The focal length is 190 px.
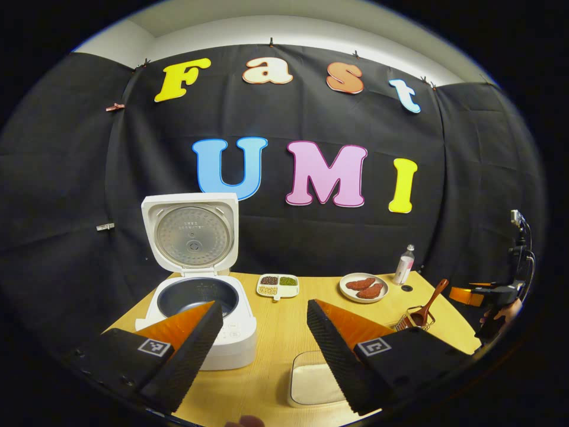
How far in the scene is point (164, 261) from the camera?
1.379 feet

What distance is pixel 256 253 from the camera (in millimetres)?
827

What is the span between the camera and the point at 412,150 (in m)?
0.761

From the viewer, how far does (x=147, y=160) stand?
679 millimetres

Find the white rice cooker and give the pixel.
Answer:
[233, 350]

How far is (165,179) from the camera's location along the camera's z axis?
0.715 meters

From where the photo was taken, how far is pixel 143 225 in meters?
0.753

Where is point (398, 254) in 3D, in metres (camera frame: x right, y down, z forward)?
(0.628, 0.245, 0.877)

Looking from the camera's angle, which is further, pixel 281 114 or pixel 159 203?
pixel 281 114

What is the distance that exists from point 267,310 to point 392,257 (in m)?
0.727

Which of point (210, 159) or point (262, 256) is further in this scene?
point (262, 256)

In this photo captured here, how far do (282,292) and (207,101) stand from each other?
948 millimetres

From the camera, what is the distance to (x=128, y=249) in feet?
2.407

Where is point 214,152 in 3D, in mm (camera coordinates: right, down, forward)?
(-287, -295, 717)

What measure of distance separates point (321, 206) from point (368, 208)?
230 millimetres

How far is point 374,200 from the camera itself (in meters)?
0.801

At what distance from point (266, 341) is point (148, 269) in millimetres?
803

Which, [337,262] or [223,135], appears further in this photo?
[337,262]

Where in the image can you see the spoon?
(429,305)
